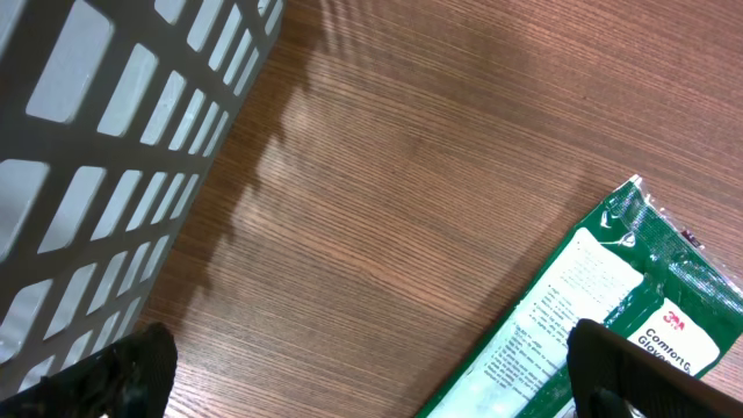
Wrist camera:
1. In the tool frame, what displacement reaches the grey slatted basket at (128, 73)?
6.5 cm left; 6.1 cm up; 3.6 cm forward
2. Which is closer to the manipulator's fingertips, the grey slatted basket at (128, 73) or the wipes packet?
the grey slatted basket
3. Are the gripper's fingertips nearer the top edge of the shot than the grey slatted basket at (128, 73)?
no
